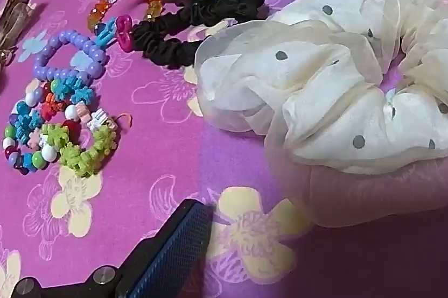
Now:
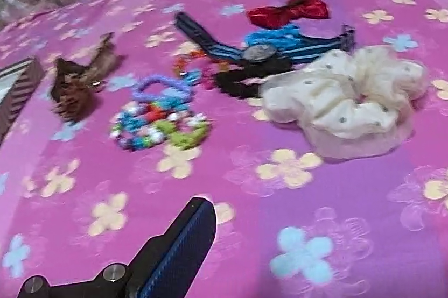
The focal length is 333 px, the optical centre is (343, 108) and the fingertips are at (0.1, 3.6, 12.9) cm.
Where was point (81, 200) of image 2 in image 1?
out of view
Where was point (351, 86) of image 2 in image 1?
[373, 50]
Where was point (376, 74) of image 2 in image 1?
[429, 34]
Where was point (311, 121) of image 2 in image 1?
[292, 148]
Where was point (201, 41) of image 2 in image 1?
out of view
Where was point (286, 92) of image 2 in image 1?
[238, 73]
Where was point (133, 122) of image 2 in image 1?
[23, 122]
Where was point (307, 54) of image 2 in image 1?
out of view
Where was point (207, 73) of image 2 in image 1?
[125, 23]
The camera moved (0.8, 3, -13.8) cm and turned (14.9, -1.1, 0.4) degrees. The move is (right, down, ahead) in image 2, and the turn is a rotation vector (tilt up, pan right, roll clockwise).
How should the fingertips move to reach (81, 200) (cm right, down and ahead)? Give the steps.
Same point in image 1: out of view, so can't triangulate
Depth ≈ 20.1 cm
Right of the camera ≈ -21.4 cm
Down from the camera ≈ 7.5 cm
From the fingertips = (right, down, depth) - fingertips = (-21.4, 7.5, 20.1) - (0.1, 3.6, 12.9) = (-21.5, 3.9, 7.2) cm
Would closing now pinch that exact spot? no
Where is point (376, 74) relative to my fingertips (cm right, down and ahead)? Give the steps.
Same point in image 1: (429, 34)
Lens distortion: small
With the camera's turn undone = (429, 34) rotated by (-14.9, 1.1, -0.4) degrees = (434, 121)
Parallax in x = 434 - 376 = 58 px
Pixels from centre = 434 - 343 = 91 px
Depth = (focal length * move right - pixels from centre * move ahead) / parallax = (333 * 0.8 - 91 * (-13.8)) / 58 = (266.4 - (-1255.8)) / 58 = 1522.2 / 58 = 26.2 cm
Right of the camera = (x - centre x) * depth / focal length = (376 - 343) * 26.2 / 333 = 2.6 cm
Down from the camera = (y - centre y) * depth / focal length = (74 - 108) * 26.2 / 333 = -2.7 cm
From the fingertips = (right, down, depth) - fingertips = (2.6, -2.7, 26.2) - (0.1, 3.6, 12.9) = (2.5, -6.3, 13.3) cm
Would closing now pinch that exact spot? no
